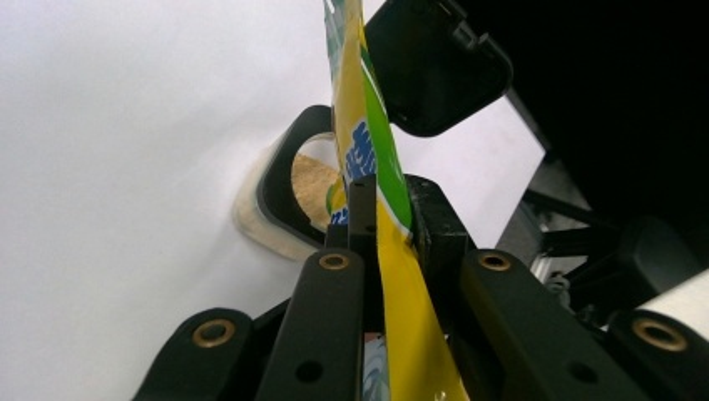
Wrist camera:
[request] Do you see a round black-rimmed container anywhere? Write 1 for yes and 0 for no.
[reply] 1
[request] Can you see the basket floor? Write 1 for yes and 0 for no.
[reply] 0
[request] Please tell me whether pixel x=288, y=228 or pixel x=527, y=219 is farther from the camera. Reply in plain English.
[reply] Pixel x=527, y=219.
[request] Pixel x=219, y=321 is how far from the camera, in centimeters? Reply in plain English.
[reply] It's 6 centimetres away.
